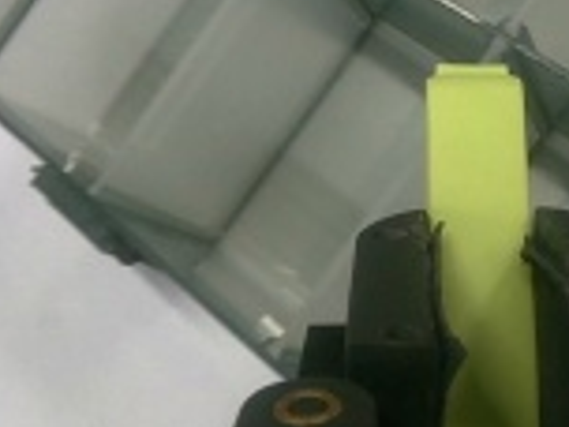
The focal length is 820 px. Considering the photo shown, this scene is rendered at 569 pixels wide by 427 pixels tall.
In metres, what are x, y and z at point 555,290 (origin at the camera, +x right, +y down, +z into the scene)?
(0.027, 0.008, 0.078)

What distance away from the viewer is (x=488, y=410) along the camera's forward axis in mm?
83

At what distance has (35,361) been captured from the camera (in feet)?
0.679

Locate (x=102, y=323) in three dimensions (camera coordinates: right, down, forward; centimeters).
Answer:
(-4.2, 2.7, 20.1)

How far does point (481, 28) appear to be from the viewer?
0.438 ft

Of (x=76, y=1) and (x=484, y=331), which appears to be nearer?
(x=484, y=331)

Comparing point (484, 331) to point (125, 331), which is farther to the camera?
point (125, 331)

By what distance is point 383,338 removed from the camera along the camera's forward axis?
0.073 metres

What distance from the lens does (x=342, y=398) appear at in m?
0.071

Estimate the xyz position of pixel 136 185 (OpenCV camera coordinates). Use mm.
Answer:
(-27, -5, 163)

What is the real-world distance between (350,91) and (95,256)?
0.243 ft

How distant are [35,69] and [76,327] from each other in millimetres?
65

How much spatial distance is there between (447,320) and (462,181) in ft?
0.052

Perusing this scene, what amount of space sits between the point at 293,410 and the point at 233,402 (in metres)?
0.112

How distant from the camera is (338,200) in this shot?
0.179 m

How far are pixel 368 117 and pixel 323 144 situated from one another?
0.012 m

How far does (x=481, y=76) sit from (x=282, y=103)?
0.090 meters

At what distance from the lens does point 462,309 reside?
86mm

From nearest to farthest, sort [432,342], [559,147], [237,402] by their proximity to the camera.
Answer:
[432,342]
[559,147]
[237,402]

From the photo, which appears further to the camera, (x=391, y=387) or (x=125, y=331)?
(x=125, y=331)

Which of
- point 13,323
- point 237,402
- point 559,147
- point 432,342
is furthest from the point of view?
point 13,323

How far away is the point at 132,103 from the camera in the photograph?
0.213m

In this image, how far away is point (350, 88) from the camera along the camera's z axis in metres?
0.185
